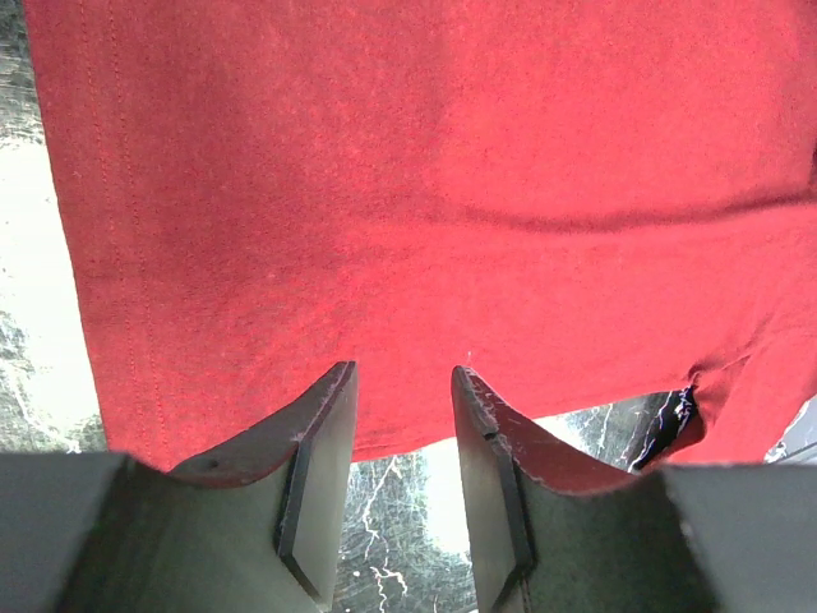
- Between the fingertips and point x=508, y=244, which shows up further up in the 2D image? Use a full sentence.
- Point x=508, y=244 is further up in the 2D image.
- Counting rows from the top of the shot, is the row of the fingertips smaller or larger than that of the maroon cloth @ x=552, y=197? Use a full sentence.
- The row number is larger for the fingertips.
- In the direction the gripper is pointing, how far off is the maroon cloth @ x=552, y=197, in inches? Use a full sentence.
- In the gripper's forward direction, the gap from the tips to the maroon cloth @ x=552, y=197 measures 4.5 in.
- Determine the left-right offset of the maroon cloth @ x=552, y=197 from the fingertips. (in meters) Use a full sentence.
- To be in line with the maroon cloth @ x=552, y=197, the fingertips should slide 0.069 m to the right.
